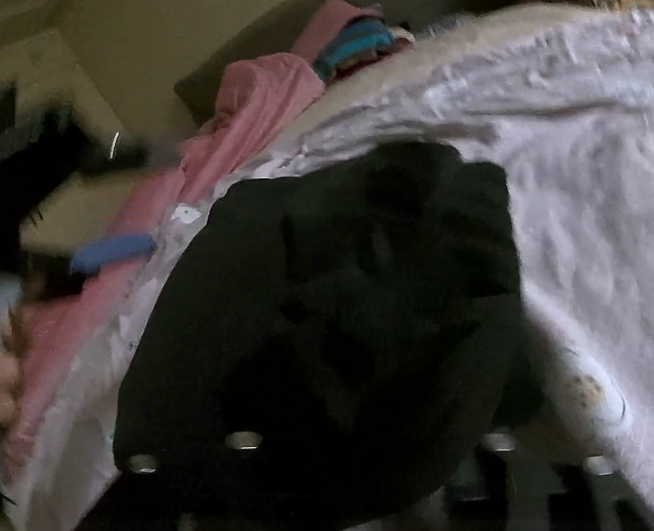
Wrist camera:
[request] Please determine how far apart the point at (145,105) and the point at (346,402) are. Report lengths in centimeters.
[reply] 298.9 cm
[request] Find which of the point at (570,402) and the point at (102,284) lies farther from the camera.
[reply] the point at (102,284)
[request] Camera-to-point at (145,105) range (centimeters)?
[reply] 232.2 cm
